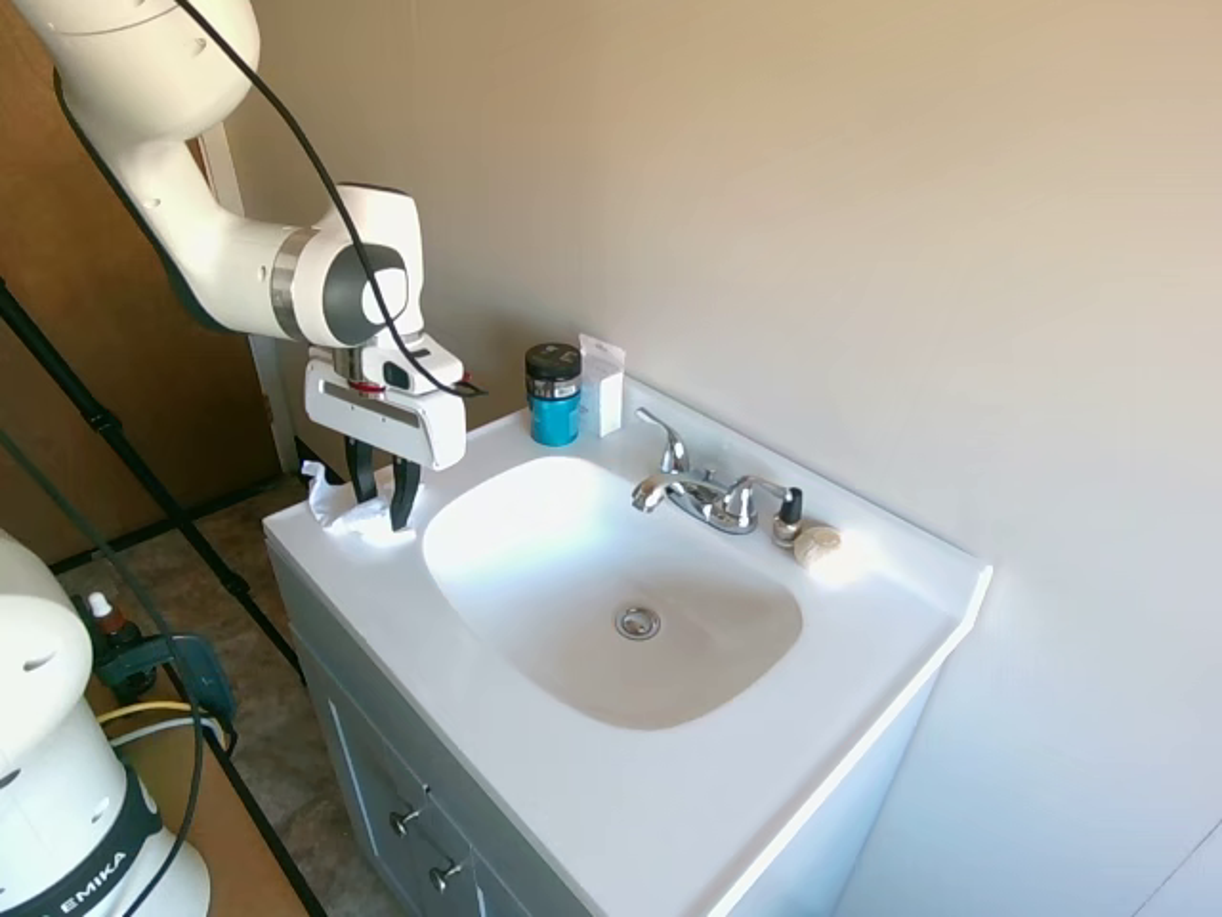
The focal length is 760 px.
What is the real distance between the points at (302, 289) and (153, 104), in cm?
18.1
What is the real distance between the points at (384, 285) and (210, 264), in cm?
13.4
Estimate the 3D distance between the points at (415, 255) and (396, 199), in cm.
5.3
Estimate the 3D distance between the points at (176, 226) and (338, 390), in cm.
23.9
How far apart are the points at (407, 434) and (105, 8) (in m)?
0.418
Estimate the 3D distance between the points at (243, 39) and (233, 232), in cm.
21.2
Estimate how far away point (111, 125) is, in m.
0.453
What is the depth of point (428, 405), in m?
0.705
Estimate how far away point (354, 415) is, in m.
0.776
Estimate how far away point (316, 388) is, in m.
0.797
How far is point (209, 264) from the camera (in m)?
0.605
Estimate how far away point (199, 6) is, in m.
0.400
